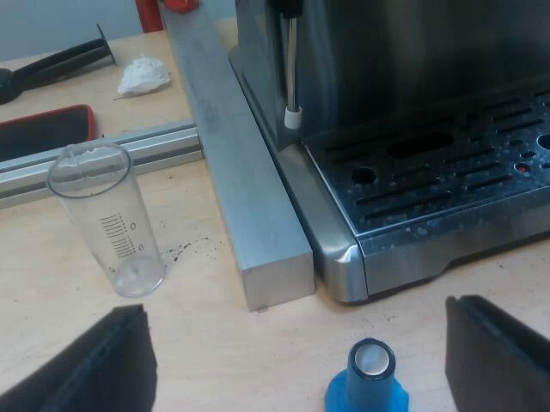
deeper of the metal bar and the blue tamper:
the metal bar
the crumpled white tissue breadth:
5.4 centimeters
